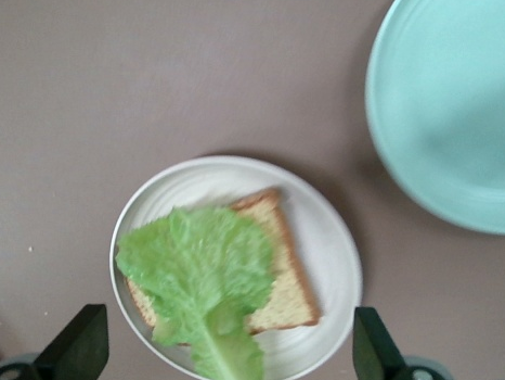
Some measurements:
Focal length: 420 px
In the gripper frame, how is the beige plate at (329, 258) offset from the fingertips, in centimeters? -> 6.4 centimeters right, 3.3 centimeters down, 16.0 centimeters forward
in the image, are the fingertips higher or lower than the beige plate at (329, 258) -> Lower
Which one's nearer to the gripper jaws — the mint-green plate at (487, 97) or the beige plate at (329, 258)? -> The beige plate
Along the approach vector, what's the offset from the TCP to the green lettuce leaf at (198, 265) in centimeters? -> 13.7 centimeters
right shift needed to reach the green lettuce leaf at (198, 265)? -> No
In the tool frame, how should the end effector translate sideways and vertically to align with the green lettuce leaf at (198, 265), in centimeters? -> 3.4 centimeters left, 3.0 centimeters down
